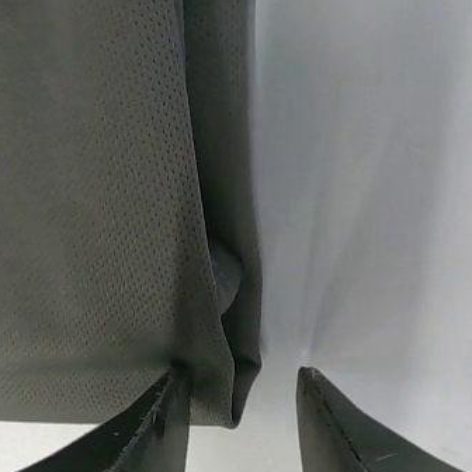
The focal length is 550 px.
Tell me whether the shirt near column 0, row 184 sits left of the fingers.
Yes
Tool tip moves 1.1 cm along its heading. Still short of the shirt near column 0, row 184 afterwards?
Yes
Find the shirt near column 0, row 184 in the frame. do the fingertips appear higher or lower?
Lower
